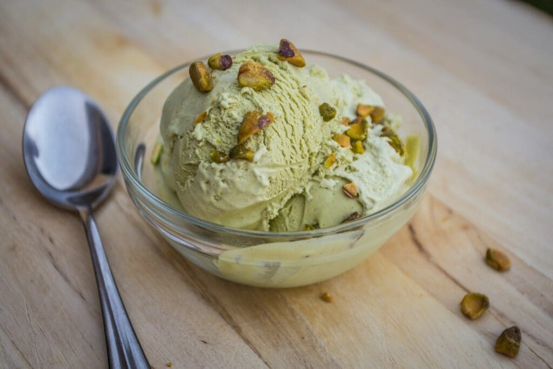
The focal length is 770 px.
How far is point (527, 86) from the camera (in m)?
0.348
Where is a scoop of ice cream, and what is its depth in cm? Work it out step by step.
Location: (220, 133)
Edge pixels: (190, 212), (298, 68)
Apparent size = sqrt((298 - 190)^2 + (212 - 68)^2) = 180 px
Physical size: about 5.8 cm
Depth = focal length * physical size / apparent size = 770 * 5.8 / 180 = 24.8 cm
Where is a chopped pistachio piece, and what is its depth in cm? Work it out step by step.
Location: (255, 75)
Edge pixels: (238, 70), (274, 82)
Apparent size = sqrt((274 - 238)^2 + (82 - 70)^2) = 38 px
Physical size: about 1.2 cm
Depth = focal length * physical size / apparent size = 770 * 1.2 / 38 = 24.3 cm
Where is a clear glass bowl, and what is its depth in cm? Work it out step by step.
Location: (269, 246)
Edge pixels: (132, 197), (424, 190)
Apparent size = sqrt((424 - 132)^2 + (197 - 190)^2) = 292 px
Physical size: about 9.3 cm
Depth = focal length * physical size / apparent size = 770 * 9.3 / 292 = 24.5 cm
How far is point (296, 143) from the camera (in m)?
0.251
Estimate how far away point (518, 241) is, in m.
0.280
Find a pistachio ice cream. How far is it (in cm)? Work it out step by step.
Location: (279, 144)
Edge pixels: (160, 124), (412, 170)
Apparent size = sqrt((412 - 160)^2 + (170 - 124)^2) = 256 px
Physical size: about 8.4 cm
Depth = focal length * physical size / apparent size = 770 * 8.4 / 256 = 25.3 cm
